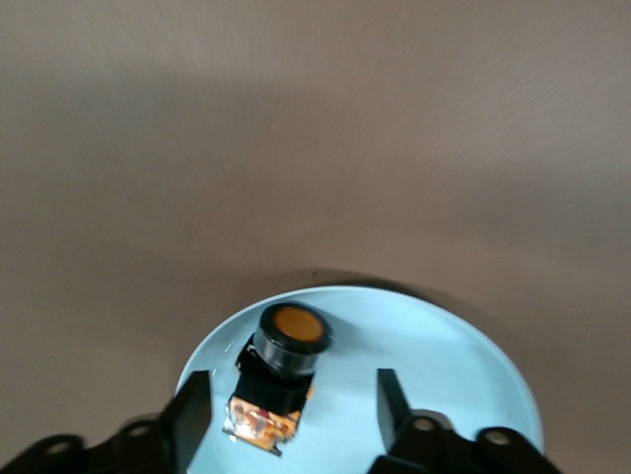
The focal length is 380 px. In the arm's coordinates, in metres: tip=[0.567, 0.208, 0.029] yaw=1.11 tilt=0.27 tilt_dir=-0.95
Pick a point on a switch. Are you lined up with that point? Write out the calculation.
Switch: at (279, 380)
Going straight down, the gripper lands at: (297, 375)
Offset right in the picture ≈ -0.009 m
Offset up in the picture ≈ -0.005 m
Picture right, in the arm's axes = (cos(yaw), sin(yaw)) = (cos(1.11), sin(1.11)) = (0.445, 0.896)
Picture up, in the arm's axes = (-sin(yaw), cos(yaw)) = (-0.896, 0.445)
Move = offset right · picture right + offset up · picture up = -0.009 · (0.445, 0.896) + (-0.005) · (-0.896, 0.445) = (0.000, -0.010) m
Target = tip + move = (0.567, 0.208) + (0.000, -0.010) = (0.567, 0.198) m
Distance to move = √(0.000² + (-0.010)²) = 0.010 m
Lined up (within 0.02 m)? 0.010 < 0.02, so yes
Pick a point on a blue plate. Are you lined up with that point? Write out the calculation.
Blue plate: at (444, 374)
Going straight down, the gripper lands at: (297, 375)
Offset right in the picture ≈ 0.070 m
Offset up in the picture ≈ -0.015 m
Picture right, in the arm's axes = (cos(yaw), sin(yaw)) = (cos(1.11), sin(1.11)) = (0.445, 0.896)
Picture up, in the arm's axes = (-sin(yaw), cos(yaw)) = (-0.896, 0.445)
Move = offset right · picture right + offset up · picture up = 0.070 · (0.445, 0.896) + (-0.015) · (-0.896, 0.445) = (0.045, 0.056) m
Target = tip + move = (0.567, 0.208) + (0.045, 0.056) = (0.612, 0.264) m
Distance to move = √(0.045² + 0.056²) = 0.072 m
Lined up (within 0.02 m)? 0.072 ≥ 0.02, so no
